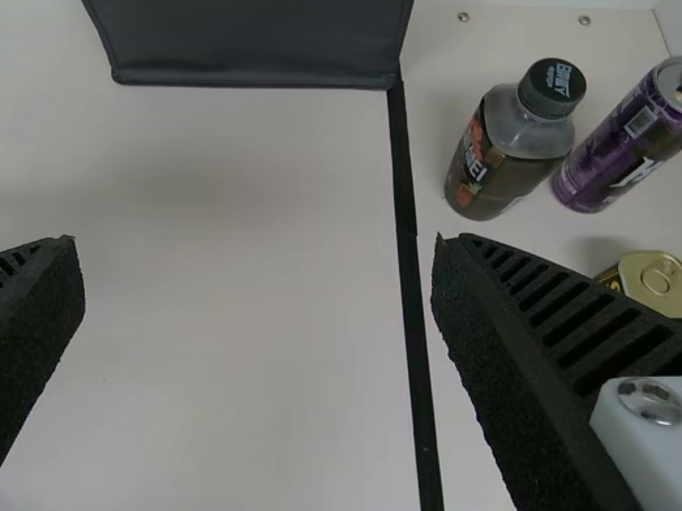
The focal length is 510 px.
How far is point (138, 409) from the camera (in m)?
0.407
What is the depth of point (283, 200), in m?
0.489
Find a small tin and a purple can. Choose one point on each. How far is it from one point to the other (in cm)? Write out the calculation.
Small tin: at (660, 283), depth ≈ 41.1 cm
Purple can: at (633, 146), depth ≈ 39.6 cm
Gap in the image plane ≈ 11.4 cm
Depth gap = 41.1 − 39.6 = 1.5 cm
Distance = √(gap in the image plane² + depth gap²) = √(11.4² + 1.5²) = 11.5 cm
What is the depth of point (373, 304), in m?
0.447
